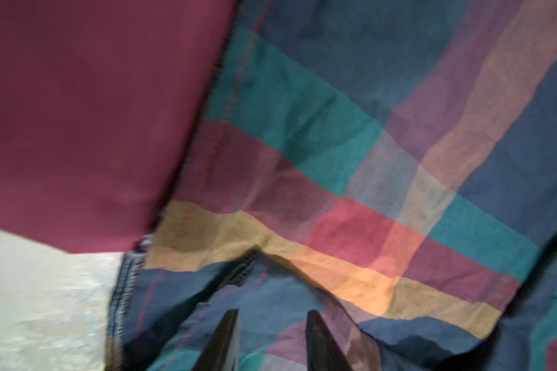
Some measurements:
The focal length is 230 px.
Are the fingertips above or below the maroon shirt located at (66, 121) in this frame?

The fingertips appear below the maroon shirt located at (66, 121) in the frame.

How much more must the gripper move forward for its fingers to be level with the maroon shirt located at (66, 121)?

Estimated 16 mm.

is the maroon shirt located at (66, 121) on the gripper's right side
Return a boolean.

False

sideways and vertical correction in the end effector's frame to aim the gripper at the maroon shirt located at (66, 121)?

The gripper should go 66 mm left and 74 mm up.

